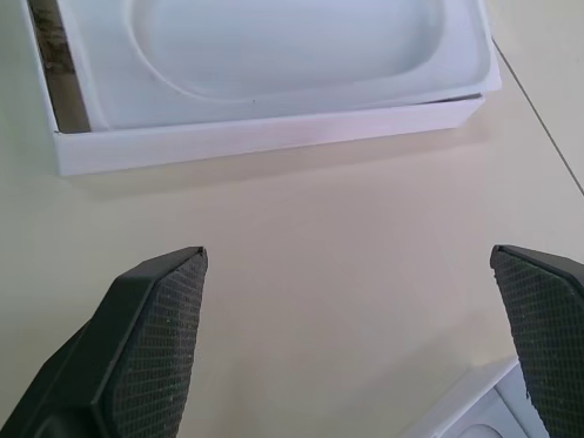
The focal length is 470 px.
[INFO] the spot at pixel (554, 322) depth (from camera): 7.4 cm
[INFO] the spot at pixel (420, 45) z distance from camera: 21.0 cm
[INFO] viewer distance to the spot at pixel (558, 290): 7.3 cm
[INFO] farthest of the spot at pixel (566, 399) and the spot at pixel (409, 6): the spot at pixel (409, 6)
[INFO] distance the spot at pixel (558, 290) to the spot at pixel (554, 322): 0.6 cm
